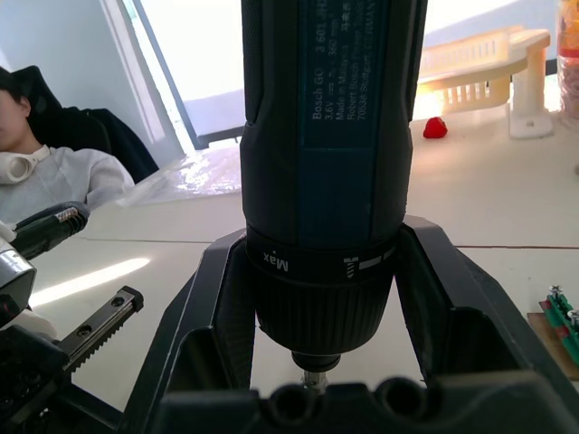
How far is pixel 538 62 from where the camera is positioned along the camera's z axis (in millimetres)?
427

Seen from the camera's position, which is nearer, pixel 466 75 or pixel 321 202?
pixel 321 202

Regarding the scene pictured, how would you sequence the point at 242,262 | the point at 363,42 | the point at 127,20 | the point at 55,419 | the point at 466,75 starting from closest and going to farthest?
the point at 363,42 < the point at 242,262 < the point at 55,419 < the point at 466,75 < the point at 127,20

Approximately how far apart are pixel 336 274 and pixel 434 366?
1.00 inches

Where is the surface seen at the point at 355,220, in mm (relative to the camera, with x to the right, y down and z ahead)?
(13, 0, 71)

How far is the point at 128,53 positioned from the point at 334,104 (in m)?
1.252

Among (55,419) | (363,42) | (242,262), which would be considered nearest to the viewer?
(363,42)

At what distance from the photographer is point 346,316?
81mm

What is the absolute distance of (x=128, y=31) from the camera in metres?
1.055

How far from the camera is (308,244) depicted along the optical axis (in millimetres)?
73

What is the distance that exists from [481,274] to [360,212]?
0.026 m

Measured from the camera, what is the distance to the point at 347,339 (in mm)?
86

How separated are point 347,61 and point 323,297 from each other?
0.157 feet

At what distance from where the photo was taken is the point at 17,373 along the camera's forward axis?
12.2cm

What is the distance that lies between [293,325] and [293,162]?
40 mm

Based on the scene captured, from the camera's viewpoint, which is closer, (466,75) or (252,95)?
(252,95)

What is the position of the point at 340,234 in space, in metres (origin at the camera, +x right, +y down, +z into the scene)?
(0.010, 0.003, 0.072)

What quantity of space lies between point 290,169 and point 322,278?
0.024 metres

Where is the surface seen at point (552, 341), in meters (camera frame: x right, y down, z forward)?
(0.156, 0.074, 0.208)

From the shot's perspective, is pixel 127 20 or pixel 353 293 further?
pixel 127 20

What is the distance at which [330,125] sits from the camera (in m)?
0.065

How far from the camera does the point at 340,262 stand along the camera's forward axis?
7.4 cm

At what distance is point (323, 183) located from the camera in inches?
2.69
